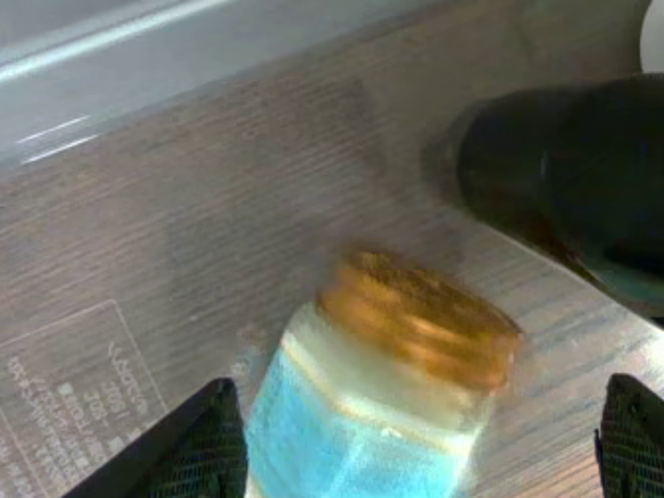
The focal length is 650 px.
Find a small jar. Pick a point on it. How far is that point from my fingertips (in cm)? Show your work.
Where the fingertips would meet: at (422, 412), depth ~ 9.5 cm
Small jar: at (389, 372), depth ~ 12.3 cm
Ahead = object depth - fingertip depth = 12.3 - 9.5 = 2.8 cm
Right of the fingertips ~ -0.7 cm
Down from the fingertips ~ 0.2 cm
Straight-line distance = sqrt(ahead**2 + right**2 + down**2) = sqrt(2.8**2 + (-0.7)**2 + 0.2**2) = 2.9 cm
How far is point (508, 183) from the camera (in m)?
0.115
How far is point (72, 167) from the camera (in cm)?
13.0
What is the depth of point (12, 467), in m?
0.133
